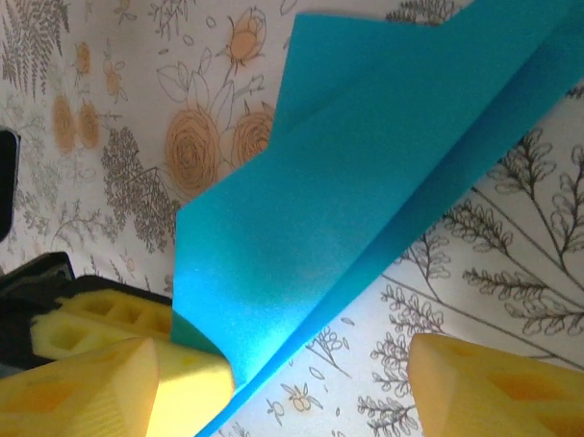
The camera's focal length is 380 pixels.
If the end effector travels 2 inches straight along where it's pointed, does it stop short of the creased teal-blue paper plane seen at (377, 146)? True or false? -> False.
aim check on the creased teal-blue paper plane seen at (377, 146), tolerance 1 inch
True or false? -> False.
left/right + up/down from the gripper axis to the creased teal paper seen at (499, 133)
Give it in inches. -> The alignment correction needed for the creased teal paper seen at (499, 133) in the gripper's frame is 2.0 inches to the right and 2.0 inches up.
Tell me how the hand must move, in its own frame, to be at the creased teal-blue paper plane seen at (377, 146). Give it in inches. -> It's 1.0 inches to the right, 1.8 inches up and 1.0 inches forward.
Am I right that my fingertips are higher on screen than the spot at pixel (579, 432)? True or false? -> True.
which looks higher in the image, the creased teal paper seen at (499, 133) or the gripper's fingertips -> In the image, the creased teal paper seen at (499, 133) appears higher than the gripper's fingertips.
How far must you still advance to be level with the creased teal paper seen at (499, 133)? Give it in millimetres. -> Something like 15 millimetres.
